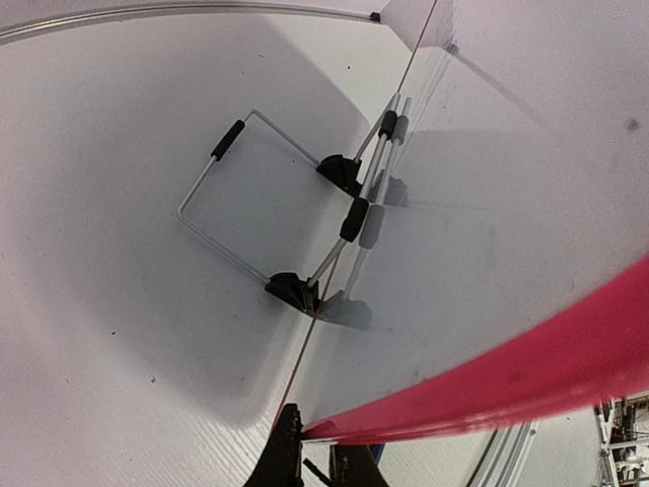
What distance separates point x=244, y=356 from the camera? 259 mm
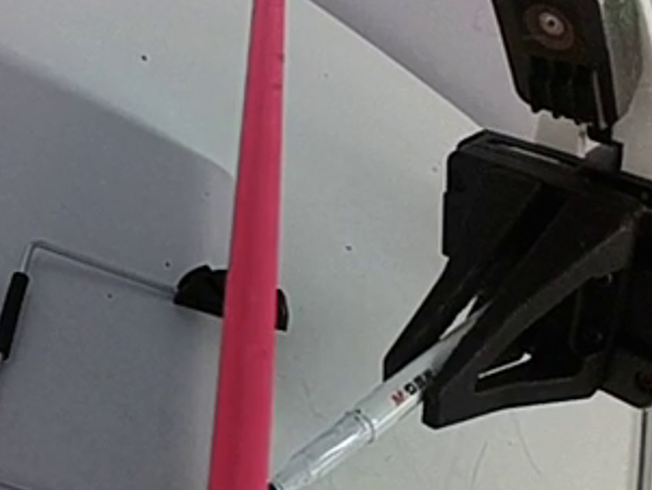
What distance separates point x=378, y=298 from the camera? 557 mm
